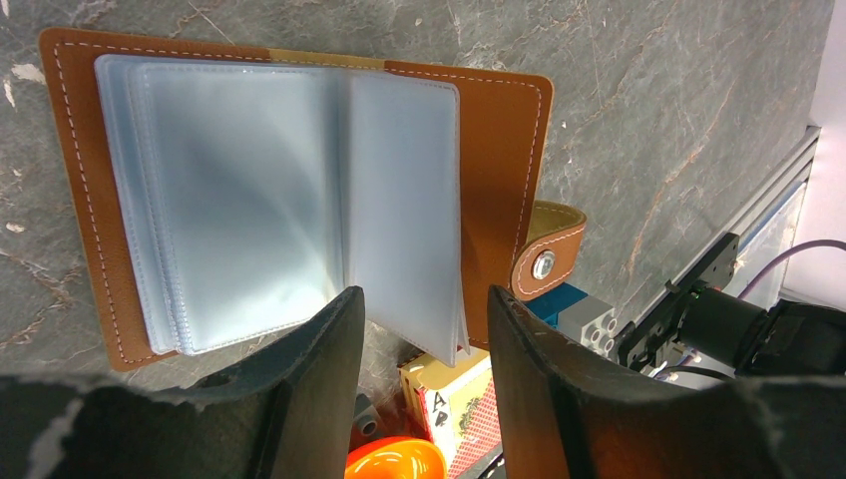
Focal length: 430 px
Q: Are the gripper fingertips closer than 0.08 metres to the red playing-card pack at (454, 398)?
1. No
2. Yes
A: 1
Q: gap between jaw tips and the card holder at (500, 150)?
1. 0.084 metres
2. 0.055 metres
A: 2
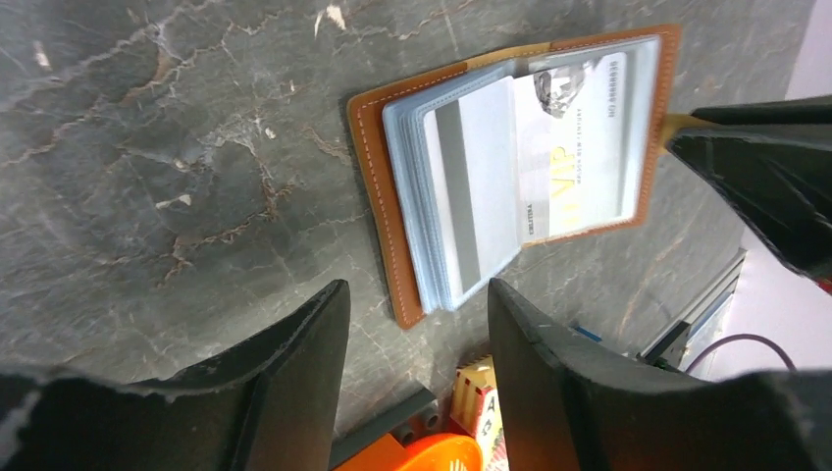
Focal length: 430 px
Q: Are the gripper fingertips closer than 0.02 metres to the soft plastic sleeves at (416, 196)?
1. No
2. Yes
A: 1
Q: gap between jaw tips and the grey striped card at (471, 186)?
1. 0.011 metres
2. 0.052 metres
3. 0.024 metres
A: 2
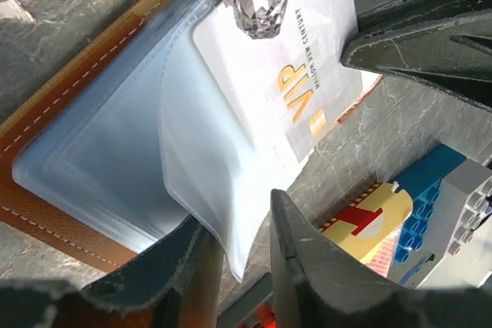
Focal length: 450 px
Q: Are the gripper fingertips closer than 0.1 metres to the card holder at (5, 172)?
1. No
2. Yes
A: 2
